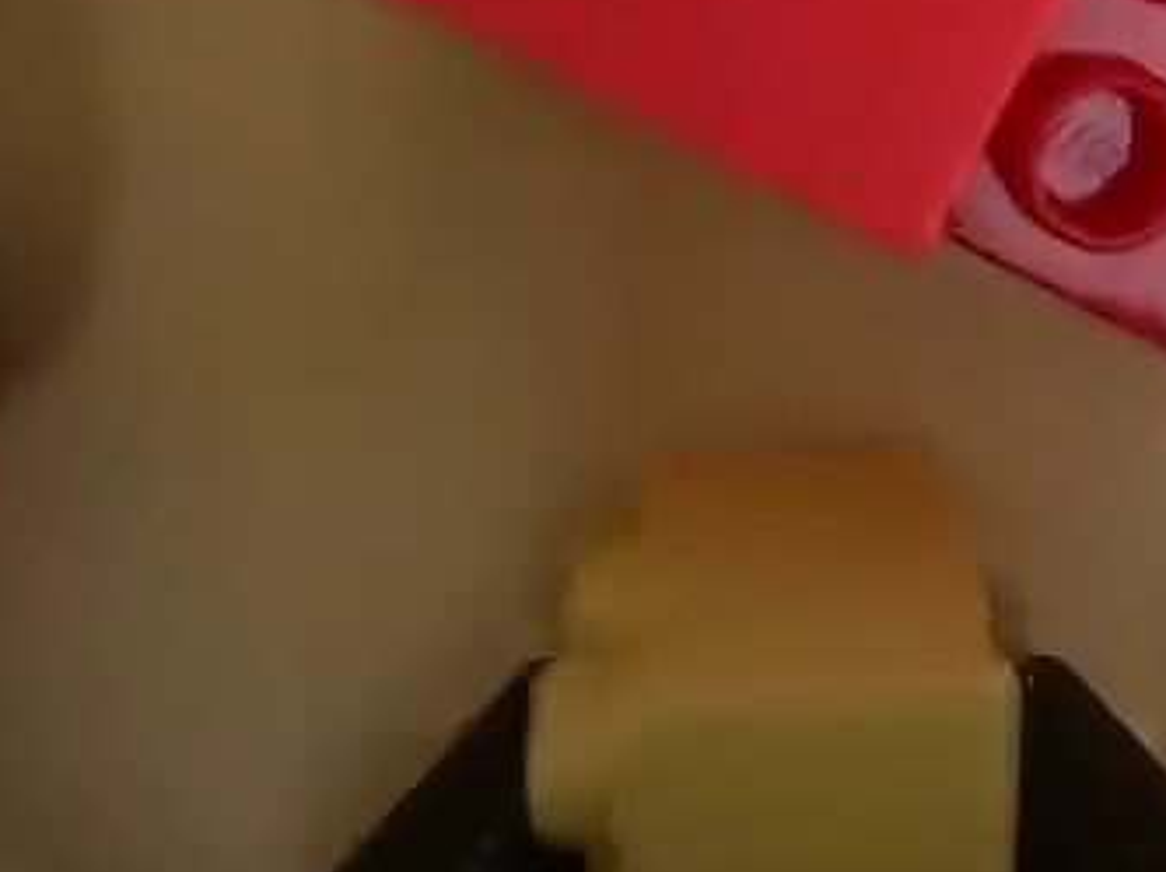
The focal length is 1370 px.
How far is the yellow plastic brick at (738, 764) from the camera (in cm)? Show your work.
True size ≈ 2.4 cm
Edge pixels: (530, 768), (1013, 759)
Size in the image = √((1013 − 530)² + (768 − 759)²) = 483 px
Distance = focal length × true size ÷ size in the image = 1370 × 2.4 ÷ 483 = 6.8 cm
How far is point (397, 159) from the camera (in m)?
0.089
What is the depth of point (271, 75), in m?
0.087
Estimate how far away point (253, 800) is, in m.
0.098
